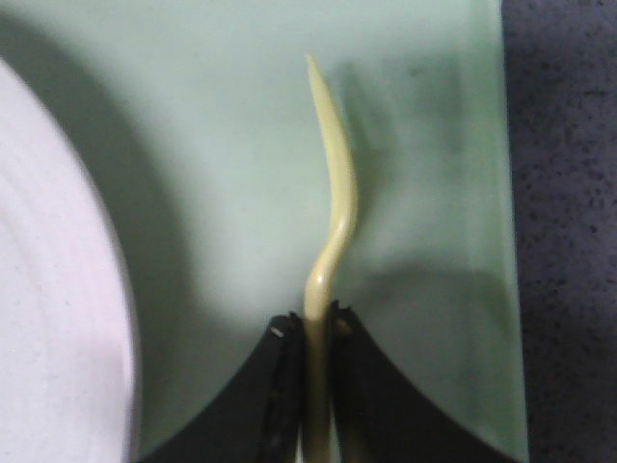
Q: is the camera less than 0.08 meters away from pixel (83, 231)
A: No
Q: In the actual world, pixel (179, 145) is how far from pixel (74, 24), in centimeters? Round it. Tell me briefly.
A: Going straight from pixel (179, 145) to pixel (74, 24) covers 5 centimeters.
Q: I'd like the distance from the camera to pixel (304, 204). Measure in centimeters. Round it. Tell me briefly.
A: Relative to the camera, pixel (304, 204) sits at a depth of 14 centimeters.
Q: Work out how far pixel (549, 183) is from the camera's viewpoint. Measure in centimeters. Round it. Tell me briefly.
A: Looking through the camera, pixel (549, 183) is about 14 centimeters away.
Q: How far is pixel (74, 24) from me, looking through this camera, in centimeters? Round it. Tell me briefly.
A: Pixel (74, 24) is at a depth of 15 centimeters.
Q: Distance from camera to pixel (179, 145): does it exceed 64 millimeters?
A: Yes
